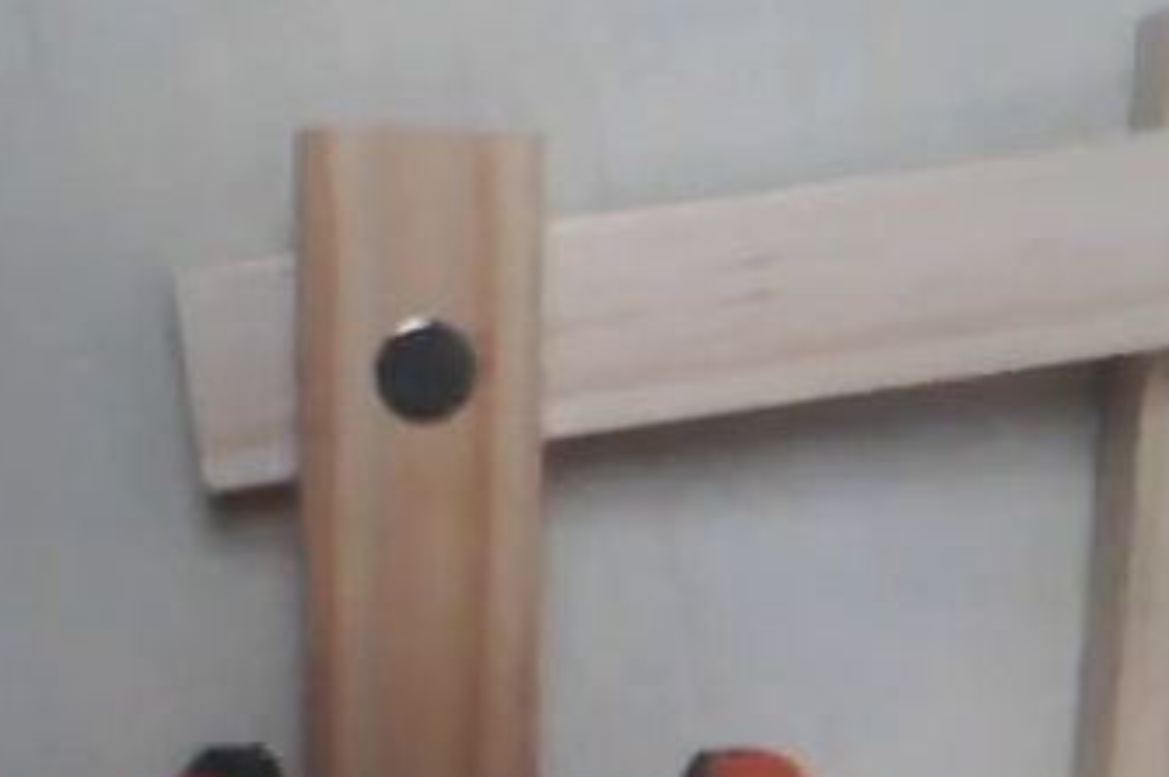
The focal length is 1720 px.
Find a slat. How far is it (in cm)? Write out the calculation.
Location: (418, 218)
Edges: (313, 728), (533, 732)
Size in pixels = sqrt((533 - 313)^2 + (732 - 728)^2) = 220 px
Physical size: about 1.6 cm
Depth = focal length * physical size / size in pixels = 1720 * 1.6 / 220 = 12.5 cm
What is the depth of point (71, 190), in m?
0.130
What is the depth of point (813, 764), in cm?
15.4
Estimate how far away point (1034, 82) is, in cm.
14.8
